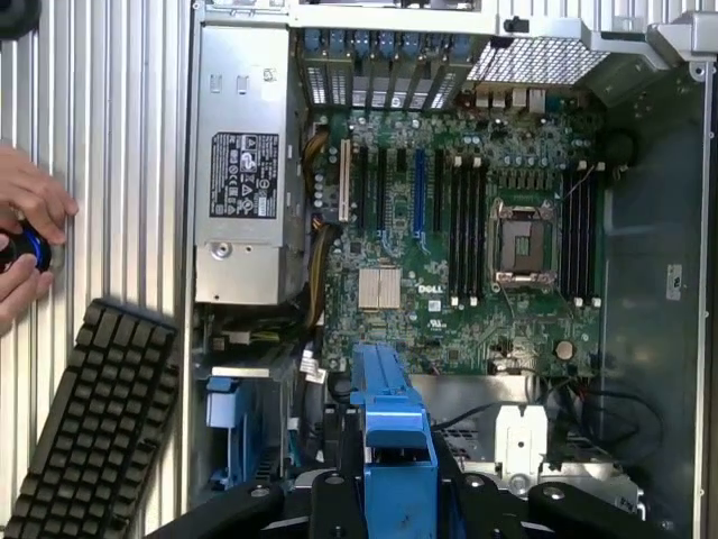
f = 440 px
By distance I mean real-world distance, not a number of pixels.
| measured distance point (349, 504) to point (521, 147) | 48 centimeters |
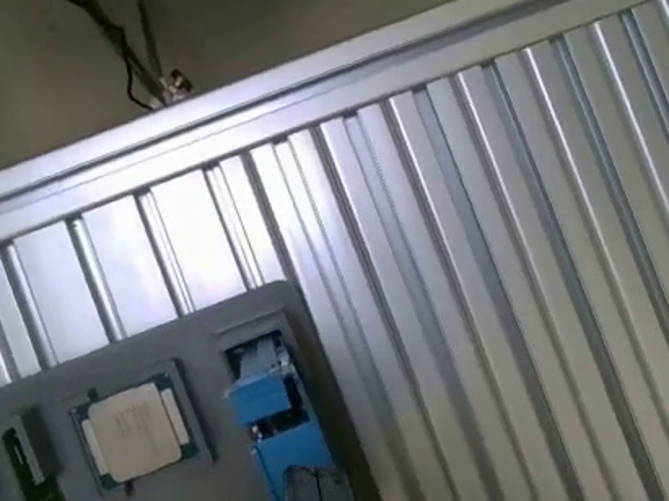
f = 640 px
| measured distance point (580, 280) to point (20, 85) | 111 centimeters |
